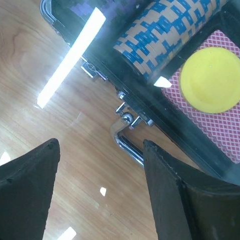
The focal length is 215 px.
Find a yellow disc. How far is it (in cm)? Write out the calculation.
Location: (212, 80)
Edge pixels: (198, 109), (228, 50)
Size in the image = √((228 − 198)² + (109 − 50)²) = 66 px
Physical size ≈ 5.0 cm
Depth = focal length × physical size / size in the image = 215 × 5.0 / 66 = 16.3 cm
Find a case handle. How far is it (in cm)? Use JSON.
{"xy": [123, 139], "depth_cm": 18.4}
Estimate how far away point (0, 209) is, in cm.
7.3
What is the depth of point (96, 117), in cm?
19.1
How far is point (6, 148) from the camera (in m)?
0.195
